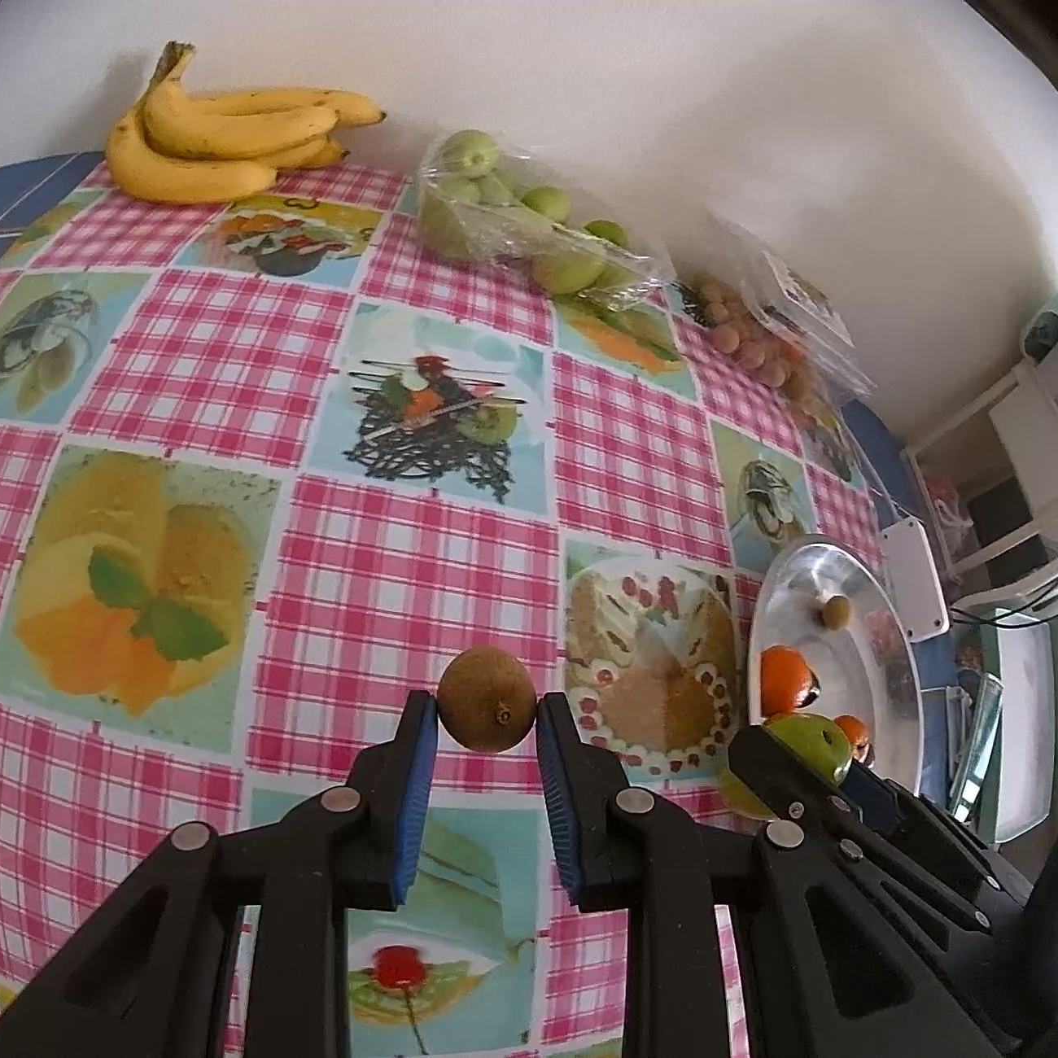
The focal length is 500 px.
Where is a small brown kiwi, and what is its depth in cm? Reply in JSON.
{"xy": [487, 692], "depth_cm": 11.3}
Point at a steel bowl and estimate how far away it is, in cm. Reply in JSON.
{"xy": [863, 666], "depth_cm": 29.2}
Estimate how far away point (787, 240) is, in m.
0.337
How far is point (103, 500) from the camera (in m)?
0.164
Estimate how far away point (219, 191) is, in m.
0.231
